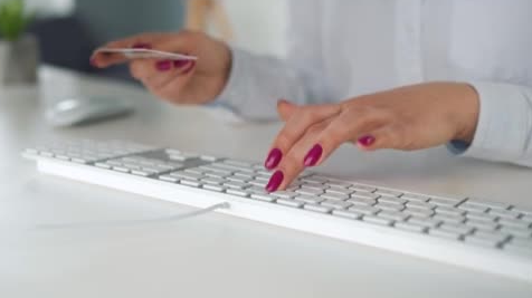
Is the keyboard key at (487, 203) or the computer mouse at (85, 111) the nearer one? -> The keyboard key, it seems.
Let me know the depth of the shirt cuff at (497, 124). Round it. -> Close to 0.83 meters.
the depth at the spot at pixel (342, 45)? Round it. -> Maybe 1.12 meters.
